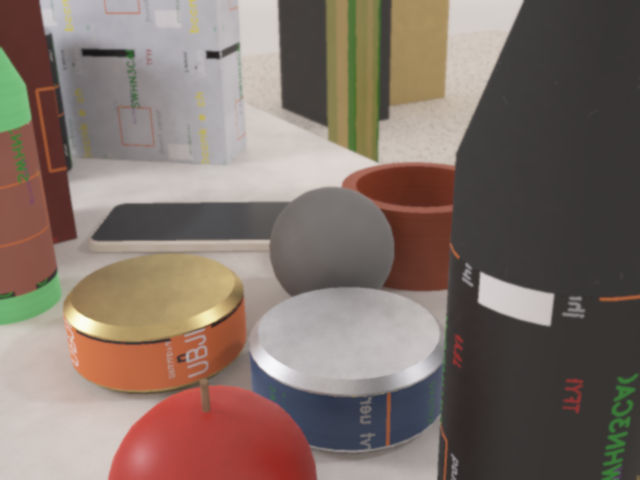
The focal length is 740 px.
Using depth, how far is the phone near (x=187, y=227) from the can near (x=351, y=367)?
0.238 meters.
From the camera's viewpoint, is the phone near (x=187, y=227) closer in than the can near (x=351, y=367)? True or false?
False.
Compute the depth of the ball near (x=331, y=242) in camera coordinates.
0.362 meters.
How far away does the point at (x=456, y=293) sit from the point where this was shot?
0.192 meters.
Taking depth into account, what's the distance between the point at (x=493, y=193) and the ball near (x=331, y=242)?
0.196 meters.
Which one is closer up, the point at (x=493, y=193) or the point at (x=45, y=163)?
The point at (x=493, y=193).
Which one is closer to the lens, the point at (x=257, y=378) or the point at (x=604, y=39), in this image?
The point at (x=604, y=39).
